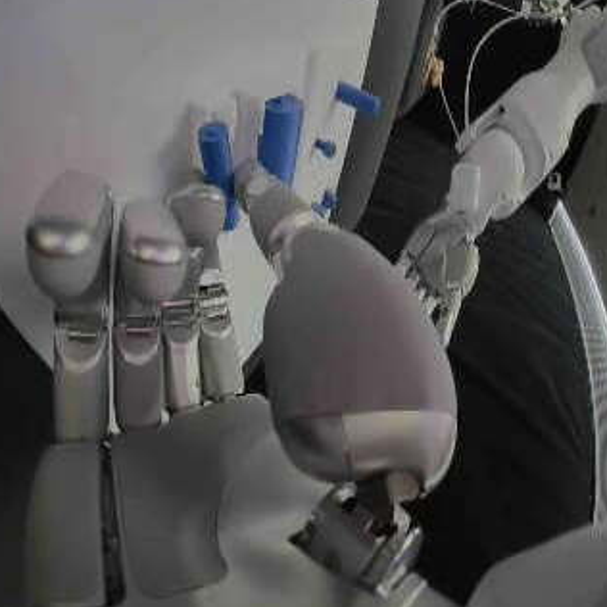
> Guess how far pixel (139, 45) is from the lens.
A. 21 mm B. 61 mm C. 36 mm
B
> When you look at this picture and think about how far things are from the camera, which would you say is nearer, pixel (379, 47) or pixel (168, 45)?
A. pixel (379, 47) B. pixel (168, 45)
B
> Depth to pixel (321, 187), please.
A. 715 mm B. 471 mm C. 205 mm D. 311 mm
D
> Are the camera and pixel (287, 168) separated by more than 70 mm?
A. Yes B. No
A
